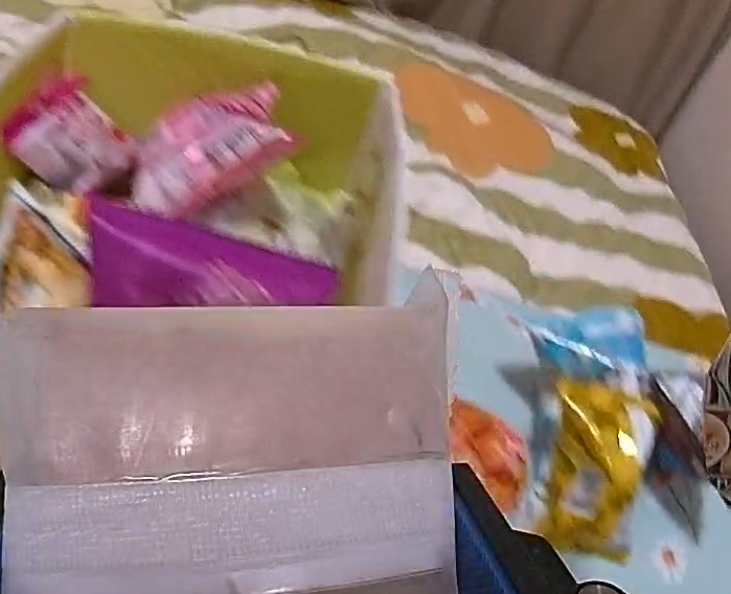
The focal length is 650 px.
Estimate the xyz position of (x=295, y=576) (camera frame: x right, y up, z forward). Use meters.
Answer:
(-0.010, -0.044, 0.094)

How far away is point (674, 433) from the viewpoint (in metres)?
0.41

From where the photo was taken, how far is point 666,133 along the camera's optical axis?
142.4 centimetres

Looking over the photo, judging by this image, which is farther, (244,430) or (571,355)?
(571,355)

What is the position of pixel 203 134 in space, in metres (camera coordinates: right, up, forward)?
(-0.094, 0.097, 0.366)

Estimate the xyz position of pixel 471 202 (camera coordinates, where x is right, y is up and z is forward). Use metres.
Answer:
(0.150, 0.131, 0.892)

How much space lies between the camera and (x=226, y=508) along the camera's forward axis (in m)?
0.10

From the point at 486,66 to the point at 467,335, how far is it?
90.0 centimetres

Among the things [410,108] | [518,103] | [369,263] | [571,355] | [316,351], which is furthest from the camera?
[518,103]

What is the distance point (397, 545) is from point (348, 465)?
0.052ft

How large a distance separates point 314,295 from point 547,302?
0.59 metres

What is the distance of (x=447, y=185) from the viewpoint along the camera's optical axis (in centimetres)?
88.6

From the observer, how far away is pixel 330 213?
0.49 meters

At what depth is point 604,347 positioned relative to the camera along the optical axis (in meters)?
0.43

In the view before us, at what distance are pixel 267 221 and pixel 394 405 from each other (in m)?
0.31

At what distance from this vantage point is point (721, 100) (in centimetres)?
122.7

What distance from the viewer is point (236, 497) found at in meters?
0.10

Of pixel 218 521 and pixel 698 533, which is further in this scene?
pixel 698 533

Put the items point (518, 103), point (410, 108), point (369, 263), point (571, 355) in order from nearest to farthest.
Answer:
point (369, 263)
point (571, 355)
point (410, 108)
point (518, 103)

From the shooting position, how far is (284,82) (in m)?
0.44

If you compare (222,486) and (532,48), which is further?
(532,48)

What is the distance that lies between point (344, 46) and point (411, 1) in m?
0.39

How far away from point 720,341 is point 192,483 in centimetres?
97.8
